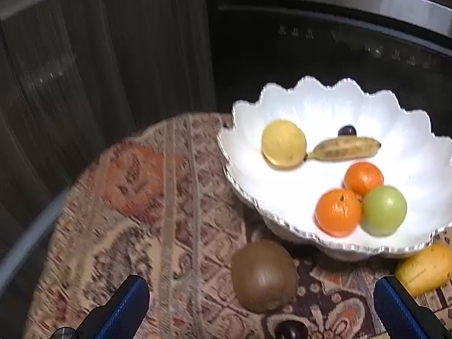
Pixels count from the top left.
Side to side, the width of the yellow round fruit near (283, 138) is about 5.3 cm.
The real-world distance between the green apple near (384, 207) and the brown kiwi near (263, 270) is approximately 13.3 cm.
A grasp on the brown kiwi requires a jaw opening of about 5.3 cm.
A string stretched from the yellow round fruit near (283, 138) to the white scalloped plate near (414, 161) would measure 18.5 cm.
